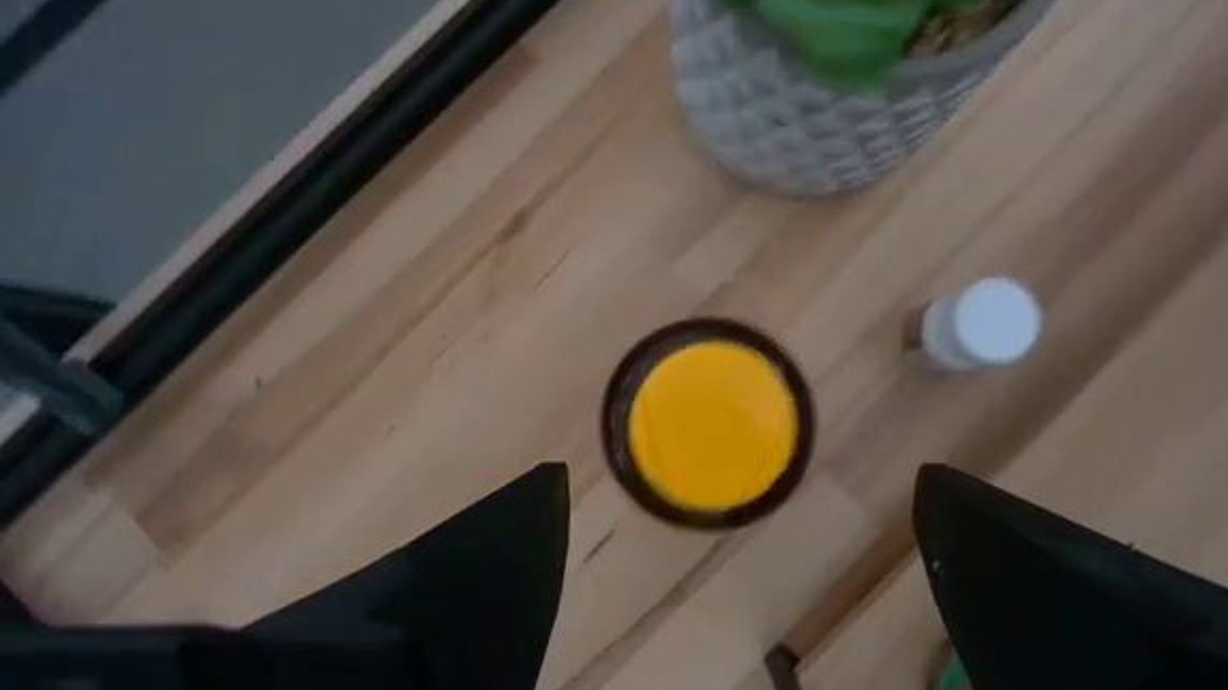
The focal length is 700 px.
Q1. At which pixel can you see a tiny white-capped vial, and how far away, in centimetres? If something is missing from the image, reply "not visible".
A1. x=984, y=326, 27 centimeters

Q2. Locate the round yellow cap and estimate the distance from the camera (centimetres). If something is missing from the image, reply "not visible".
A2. x=708, y=425, 19 centimeters

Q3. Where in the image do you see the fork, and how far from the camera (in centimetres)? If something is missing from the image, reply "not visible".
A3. not visible

